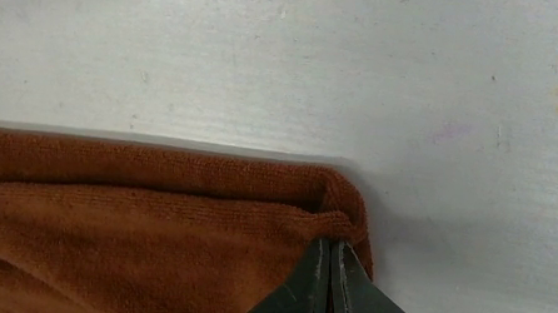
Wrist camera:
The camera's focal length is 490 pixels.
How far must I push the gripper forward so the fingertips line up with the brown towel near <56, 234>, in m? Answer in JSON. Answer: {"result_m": 0.022}
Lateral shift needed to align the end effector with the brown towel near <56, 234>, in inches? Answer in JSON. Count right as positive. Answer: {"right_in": -4.0}
